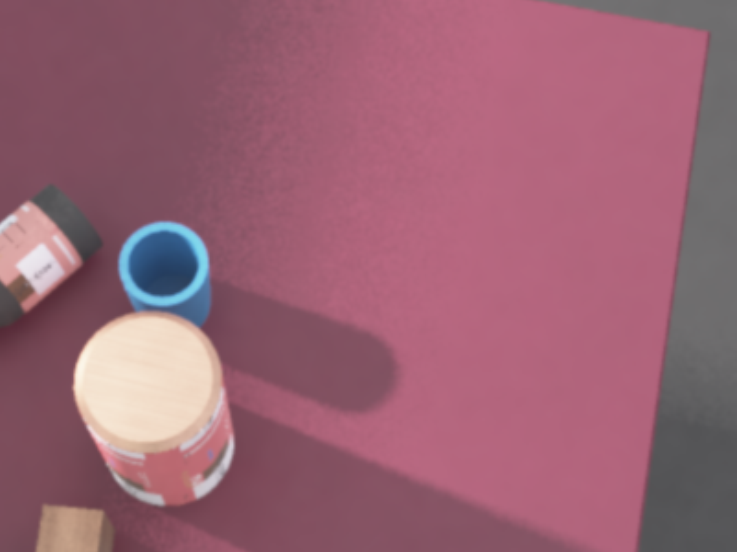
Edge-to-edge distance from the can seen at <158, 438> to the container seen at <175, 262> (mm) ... 23 mm
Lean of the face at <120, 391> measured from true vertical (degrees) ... 90°
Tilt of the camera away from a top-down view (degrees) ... 20°
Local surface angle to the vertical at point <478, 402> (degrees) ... 90°
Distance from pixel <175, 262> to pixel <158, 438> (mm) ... 160 mm
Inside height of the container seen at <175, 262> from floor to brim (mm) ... 59 mm
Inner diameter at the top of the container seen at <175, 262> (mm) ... 36 mm
